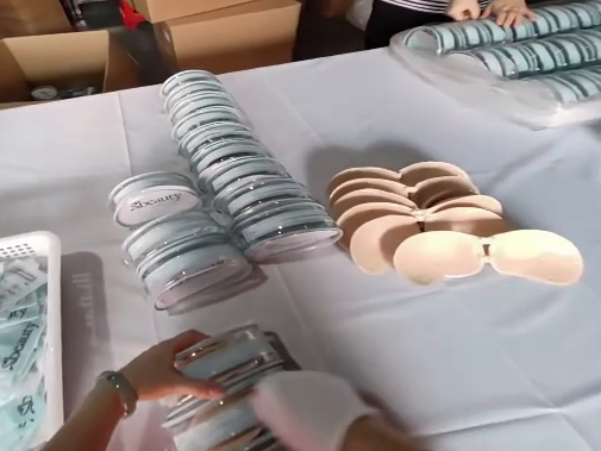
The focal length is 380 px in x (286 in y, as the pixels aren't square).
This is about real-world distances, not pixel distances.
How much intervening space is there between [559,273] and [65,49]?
2012mm

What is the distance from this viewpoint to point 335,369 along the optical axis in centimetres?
62.4

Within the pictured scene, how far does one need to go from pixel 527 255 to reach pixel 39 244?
0.78 m

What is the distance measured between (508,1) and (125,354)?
1.37 m

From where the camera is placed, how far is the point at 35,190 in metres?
0.72

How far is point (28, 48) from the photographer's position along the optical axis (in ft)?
4.50

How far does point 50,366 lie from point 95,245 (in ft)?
0.92

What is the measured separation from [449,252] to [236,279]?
0.34 m

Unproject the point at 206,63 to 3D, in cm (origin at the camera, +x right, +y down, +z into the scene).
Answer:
(-47.9, -115.7, 183.0)

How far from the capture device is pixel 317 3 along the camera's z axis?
2.44 m

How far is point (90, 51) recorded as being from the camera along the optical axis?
1.41 meters

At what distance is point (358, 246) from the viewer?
0.69 metres

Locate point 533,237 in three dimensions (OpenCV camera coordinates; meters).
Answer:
(0.351, 0.011, 0.742)

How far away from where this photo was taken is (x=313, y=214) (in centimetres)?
66.0

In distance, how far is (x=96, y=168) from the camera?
765mm

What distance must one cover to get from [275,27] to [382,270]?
5.587ft

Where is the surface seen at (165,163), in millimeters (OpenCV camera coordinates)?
(-292, -172, 777)

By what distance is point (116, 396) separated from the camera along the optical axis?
1.378ft
